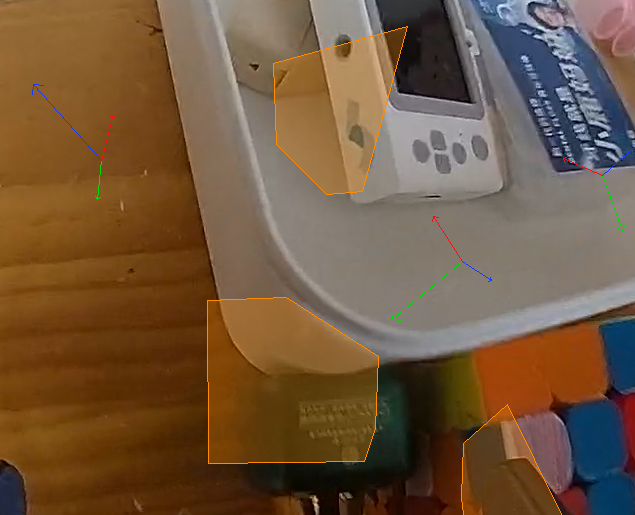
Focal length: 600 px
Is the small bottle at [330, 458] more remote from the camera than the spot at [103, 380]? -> No.
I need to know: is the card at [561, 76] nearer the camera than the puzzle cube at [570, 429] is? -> No.
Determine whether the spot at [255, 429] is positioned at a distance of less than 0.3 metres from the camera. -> Yes.
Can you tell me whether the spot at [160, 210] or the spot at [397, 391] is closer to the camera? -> The spot at [397, 391].
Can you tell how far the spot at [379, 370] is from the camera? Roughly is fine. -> Around 0.13 metres.
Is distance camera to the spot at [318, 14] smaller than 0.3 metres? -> Yes.
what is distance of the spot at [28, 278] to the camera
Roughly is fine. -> Around 0.15 metres.
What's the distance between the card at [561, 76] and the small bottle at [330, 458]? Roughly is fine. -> Around 0.15 metres.
